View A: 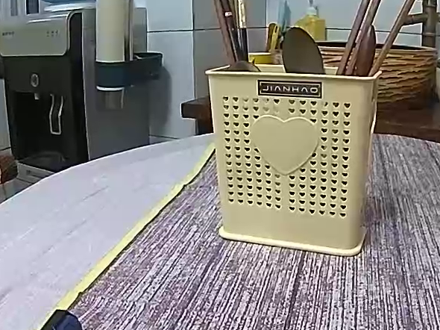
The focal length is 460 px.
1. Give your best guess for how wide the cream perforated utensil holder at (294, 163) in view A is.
about 13cm
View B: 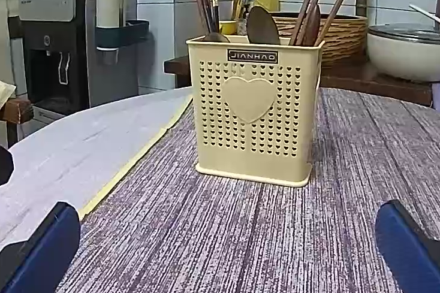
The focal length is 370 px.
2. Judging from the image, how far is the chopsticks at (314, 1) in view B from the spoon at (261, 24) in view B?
about 7cm
